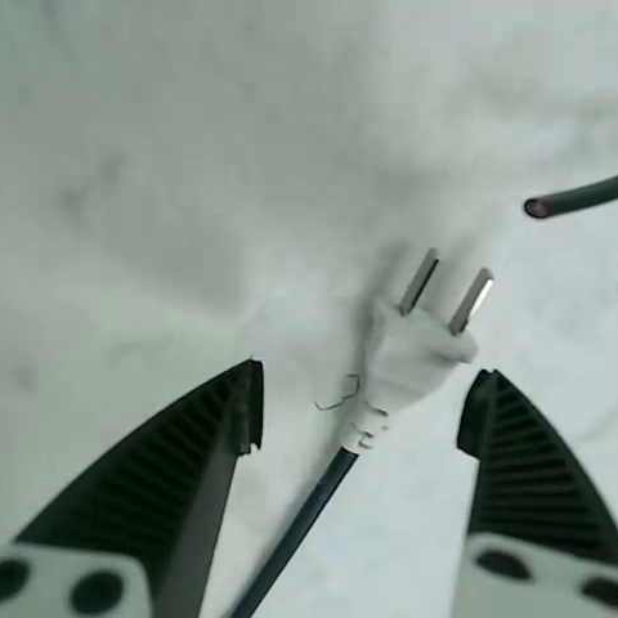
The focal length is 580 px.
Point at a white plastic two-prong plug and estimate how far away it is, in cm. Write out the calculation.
Position in the image: (412, 348)
Opposite edges: (366, 344), (457, 366)
Size in pixels = √((457 − 366)² + (366 − 344)²) = 94 px
Actual size ≈ 2.1 cm
Depth = focal length × actual size / size in pixels = 580 × 2.1 / 94 = 13.0 cm
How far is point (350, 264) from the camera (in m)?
0.132
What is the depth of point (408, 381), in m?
0.134
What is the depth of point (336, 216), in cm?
12.9
